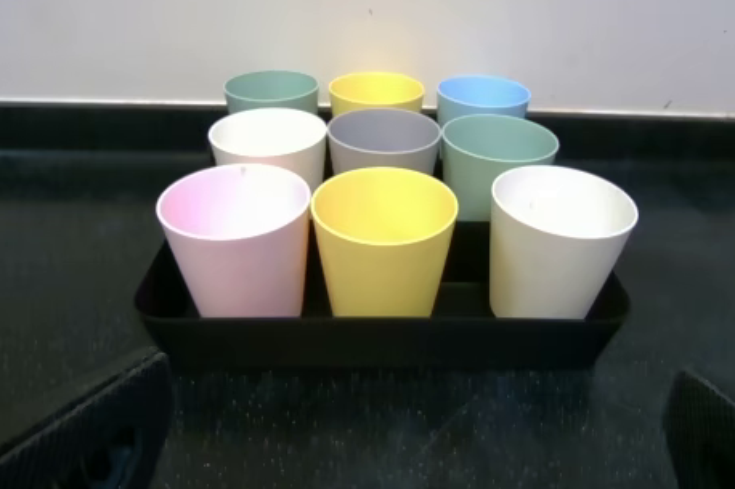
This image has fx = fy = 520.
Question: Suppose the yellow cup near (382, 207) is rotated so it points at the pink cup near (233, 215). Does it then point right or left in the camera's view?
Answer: left

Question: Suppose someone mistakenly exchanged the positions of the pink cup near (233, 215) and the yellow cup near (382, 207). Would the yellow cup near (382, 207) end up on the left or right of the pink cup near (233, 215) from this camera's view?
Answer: left

